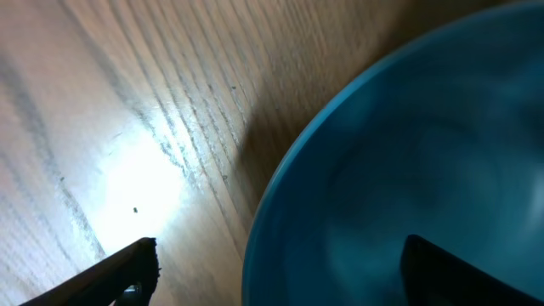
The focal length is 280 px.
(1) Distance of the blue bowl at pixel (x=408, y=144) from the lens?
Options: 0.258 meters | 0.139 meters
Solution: 0.139 meters
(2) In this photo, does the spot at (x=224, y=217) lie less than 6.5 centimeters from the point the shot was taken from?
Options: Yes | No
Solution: No
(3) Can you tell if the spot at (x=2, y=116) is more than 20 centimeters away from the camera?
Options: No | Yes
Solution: No
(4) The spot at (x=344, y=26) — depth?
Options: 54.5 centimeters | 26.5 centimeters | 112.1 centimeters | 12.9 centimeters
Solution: 12.9 centimeters
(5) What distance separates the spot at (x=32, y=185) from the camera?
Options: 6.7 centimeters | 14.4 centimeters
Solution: 14.4 centimeters
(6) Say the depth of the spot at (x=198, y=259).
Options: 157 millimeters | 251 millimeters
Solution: 157 millimeters
